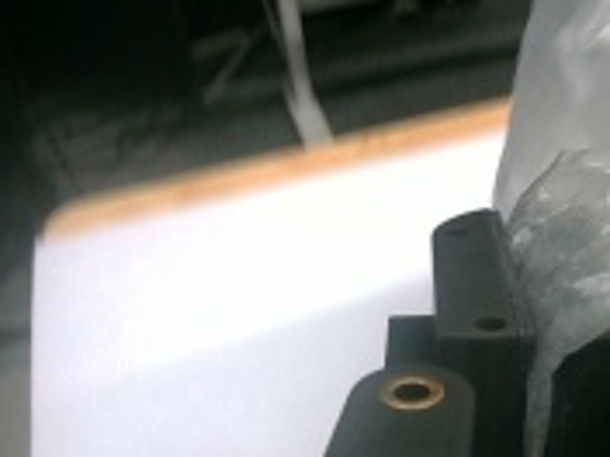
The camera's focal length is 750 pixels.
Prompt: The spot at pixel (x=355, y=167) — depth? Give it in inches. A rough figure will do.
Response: 18

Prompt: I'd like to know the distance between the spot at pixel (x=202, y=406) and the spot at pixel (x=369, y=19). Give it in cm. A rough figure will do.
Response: 176

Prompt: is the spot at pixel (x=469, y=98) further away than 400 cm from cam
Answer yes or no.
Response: No

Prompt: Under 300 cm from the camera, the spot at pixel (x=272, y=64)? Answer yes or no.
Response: Yes

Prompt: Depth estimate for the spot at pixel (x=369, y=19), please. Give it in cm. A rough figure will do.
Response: 196

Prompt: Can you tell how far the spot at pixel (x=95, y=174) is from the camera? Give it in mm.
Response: 1825

